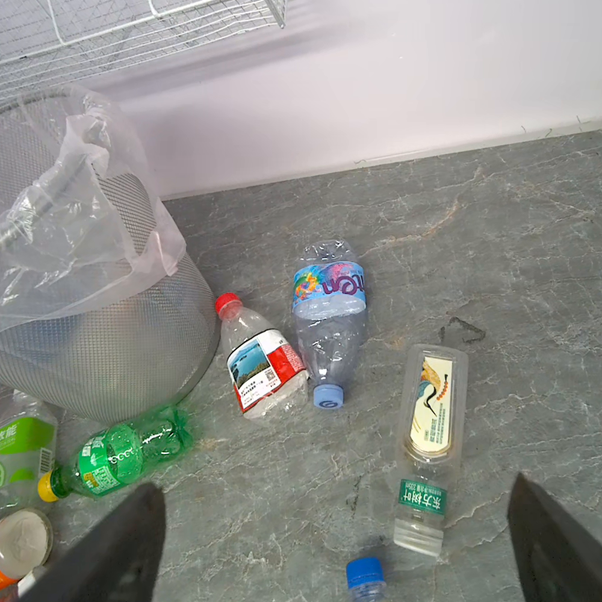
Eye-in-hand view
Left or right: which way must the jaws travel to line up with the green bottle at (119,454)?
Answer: left
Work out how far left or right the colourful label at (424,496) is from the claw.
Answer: 7.5 cm right
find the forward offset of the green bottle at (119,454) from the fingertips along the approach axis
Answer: 23.4 cm
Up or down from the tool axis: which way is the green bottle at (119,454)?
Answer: down
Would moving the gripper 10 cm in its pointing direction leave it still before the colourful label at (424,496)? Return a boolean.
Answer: true
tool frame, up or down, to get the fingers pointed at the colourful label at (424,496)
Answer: down
